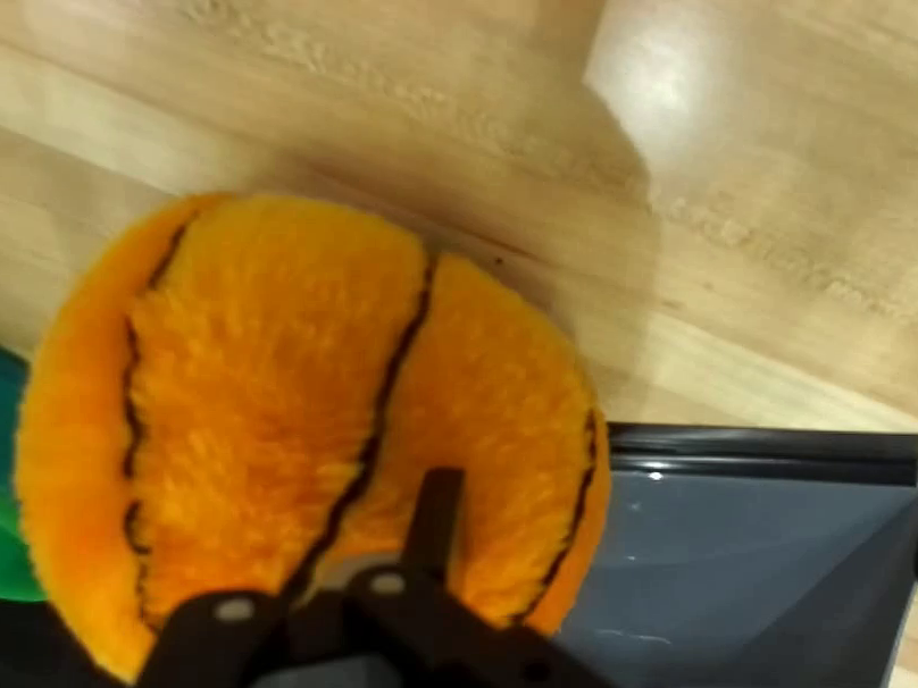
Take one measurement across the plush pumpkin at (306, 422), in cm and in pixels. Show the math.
Physical size ≈ 11.8 cm
Endpoints: (16, 454), (594, 391)
Size in the image = √((594 - 16)² + (454 - 391)²) = 581 px
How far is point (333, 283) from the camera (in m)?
0.16
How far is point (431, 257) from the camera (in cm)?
17.6
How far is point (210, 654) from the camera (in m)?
0.10
